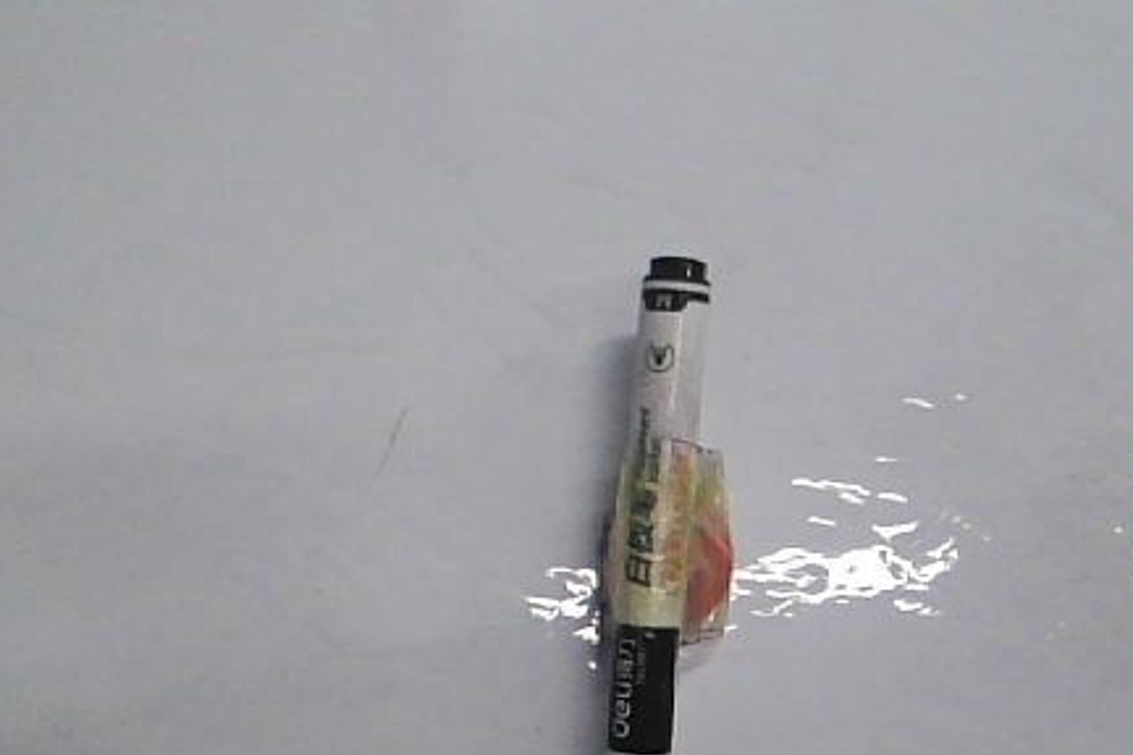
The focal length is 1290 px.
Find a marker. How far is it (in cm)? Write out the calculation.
Location: (656, 486)
Endpoints: (616, 567), (686, 572)
Size in pixels = sqrt((686 - 616)^2 + (572 - 567)^2) = 70 px
Real size ≈ 1.5 cm
Depth = focal length * real size / size in pixels = 1290 * 1.5 / 70 = 27.6 cm
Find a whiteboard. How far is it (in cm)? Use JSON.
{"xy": [213, 263], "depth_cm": 29.1}
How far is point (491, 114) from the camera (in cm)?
30.0
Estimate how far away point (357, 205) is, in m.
0.295
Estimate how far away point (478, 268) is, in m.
0.299
